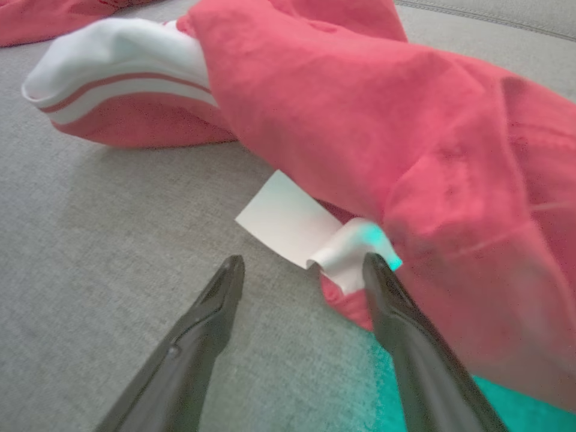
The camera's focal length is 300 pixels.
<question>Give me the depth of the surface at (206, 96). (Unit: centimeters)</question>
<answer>12 centimeters.</answer>
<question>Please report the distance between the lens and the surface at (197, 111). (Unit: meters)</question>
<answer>0.13 meters.</answer>
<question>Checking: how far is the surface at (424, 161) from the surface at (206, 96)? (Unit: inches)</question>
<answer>3 inches.</answer>
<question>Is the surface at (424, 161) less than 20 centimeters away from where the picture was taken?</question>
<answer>Yep.</answer>
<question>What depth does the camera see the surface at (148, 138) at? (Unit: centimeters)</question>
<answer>15 centimeters.</answer>
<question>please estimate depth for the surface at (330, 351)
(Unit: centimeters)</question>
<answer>9 centimeters.</answer>
